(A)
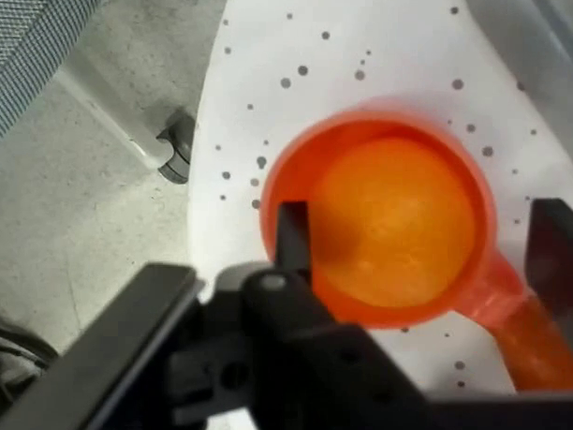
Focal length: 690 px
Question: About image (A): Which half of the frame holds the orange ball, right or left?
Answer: right

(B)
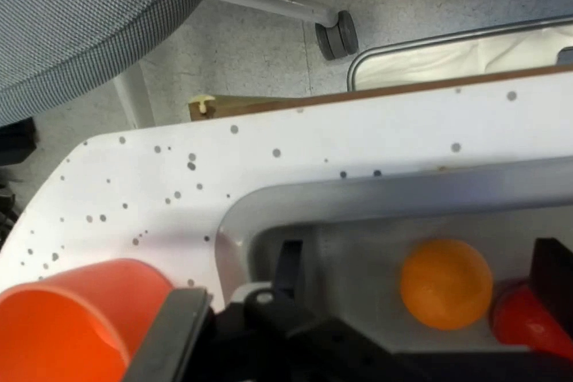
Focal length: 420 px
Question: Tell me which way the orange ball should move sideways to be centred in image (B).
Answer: left

